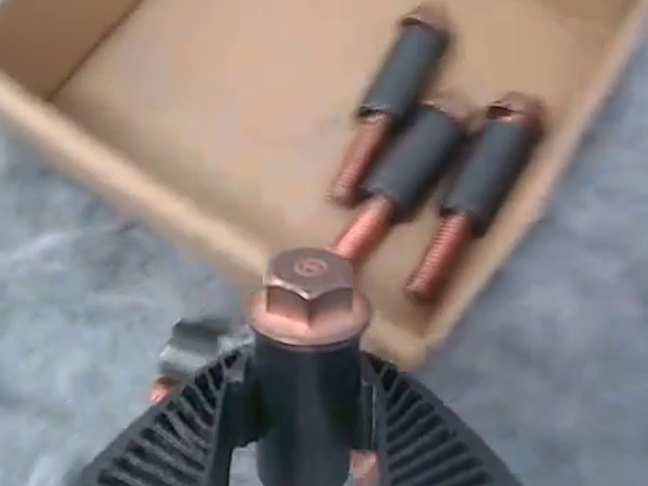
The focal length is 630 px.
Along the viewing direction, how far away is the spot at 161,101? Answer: 0.216 m
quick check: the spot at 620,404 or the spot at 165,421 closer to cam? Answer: The spot at 165,421
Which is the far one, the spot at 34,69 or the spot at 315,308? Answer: The spot at 34,69
